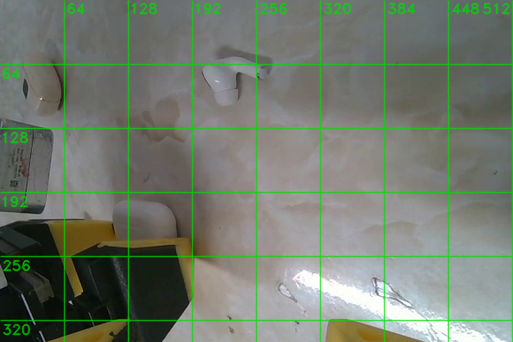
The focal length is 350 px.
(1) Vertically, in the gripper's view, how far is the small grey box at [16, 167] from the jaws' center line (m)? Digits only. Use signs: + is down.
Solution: -0.018
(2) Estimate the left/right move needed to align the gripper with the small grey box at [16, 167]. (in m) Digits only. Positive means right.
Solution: -0.100
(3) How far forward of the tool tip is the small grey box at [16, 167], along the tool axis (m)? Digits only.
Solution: 0.084
